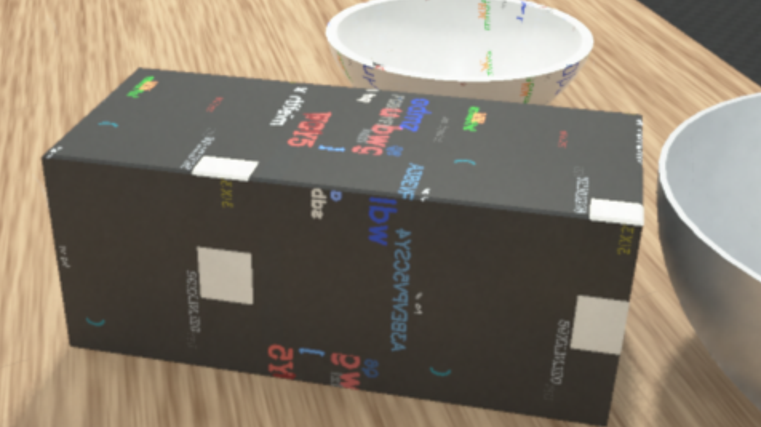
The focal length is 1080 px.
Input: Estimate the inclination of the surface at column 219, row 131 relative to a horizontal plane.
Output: 0 degrees
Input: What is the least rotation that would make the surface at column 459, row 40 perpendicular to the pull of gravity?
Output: 52 degrees
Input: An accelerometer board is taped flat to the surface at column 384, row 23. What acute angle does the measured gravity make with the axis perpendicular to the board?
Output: 64 degrees
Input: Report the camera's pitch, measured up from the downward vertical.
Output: 62 degrees
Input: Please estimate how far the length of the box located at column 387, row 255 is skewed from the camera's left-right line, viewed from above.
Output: 11 degrees
